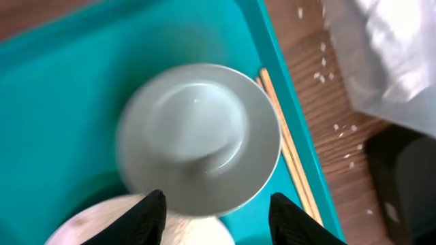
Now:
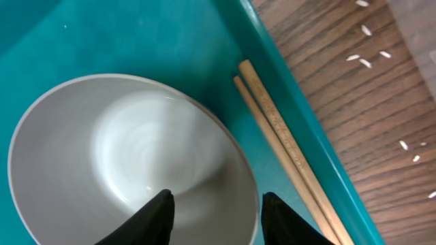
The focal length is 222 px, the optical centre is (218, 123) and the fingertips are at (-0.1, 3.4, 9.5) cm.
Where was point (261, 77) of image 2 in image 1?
[272, 80]
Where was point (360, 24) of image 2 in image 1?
[322, 57]
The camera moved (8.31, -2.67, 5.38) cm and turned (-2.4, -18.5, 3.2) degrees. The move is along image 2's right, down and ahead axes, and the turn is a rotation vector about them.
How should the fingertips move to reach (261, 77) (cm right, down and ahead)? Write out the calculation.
Same point in image 1: (272, 80)
Lens distortion: small
Without the rotation = (272, 80) rotated by (2.4, 18.5, -3.2) degrees = (355, 57)
Shift in x = 355 - 261 = 94 px
Pixels from centre = 355 - 218 = 137 px
Depth = (focal length × move right - pixels from centre × move ahead) / shift = (222 × 8.31 - 137 × 5.38) / 94 = (1844.82 - 737.06) / 94 = 1107.76 / 94 = 11.8 cm
Right of the camera = (x - centre x) × depth / focal length = (261 - 218) × 11.8 / 222 = 2.3 cm
Down from the camera = (y - centre y) × depth / focal length = (77 - 123) × 11.8 / 222 = -2.4 cm
From the fingertips = (right, down, depth) - fingertips = (2.3, -2.4, 11.8) - (-0.1, 3.4, 9.5) = (2.4, -5.8, 2.3) cm
Between the fingers? no
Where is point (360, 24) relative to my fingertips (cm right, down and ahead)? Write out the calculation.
Same point in image 1: (322, 57)
Lens distortion: small
Without the rotation = (322, 57) rotated by (2.4, 18.5, -3.2) degrees = (427, 19)
Shift in x = 427 - 360 = 67 px
Pixels from centre = 427 - 218 = 209 px
Depth = (focal length × move right - pixels from centre × move ahead) / shift = (222 × 8.31 - 209 × 5.38) / 67 = (1844.82 - 1124.42) / 67 = 720.4 / 67 = 10.8 cm
Right of the camera = (x - centre x) × depth / focal length = (360 - 218) × 10.8 / 222 = 6.9 cm
Down from the camera = (y - centre y) × depth / focal length = (24 - 123) × 10.8 / 222 = -4.8 cm
From the fingertips = (right, down, depth) - fingertips = (6.9, -4.8, 10.8) - (-0.1, 3.4, 9.5) = (7.0, -8.2, 1.3) cm
Between the fingers? no
